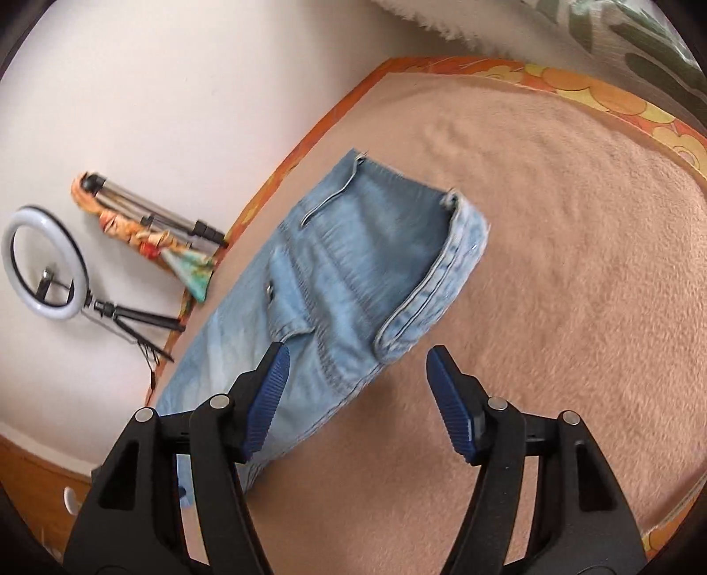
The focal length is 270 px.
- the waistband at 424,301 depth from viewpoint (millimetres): 131
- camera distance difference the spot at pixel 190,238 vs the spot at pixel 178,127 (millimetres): 86
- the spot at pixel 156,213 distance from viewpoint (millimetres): 348
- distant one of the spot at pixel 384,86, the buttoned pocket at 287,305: spot at pixel 384,86
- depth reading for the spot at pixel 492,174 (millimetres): 159
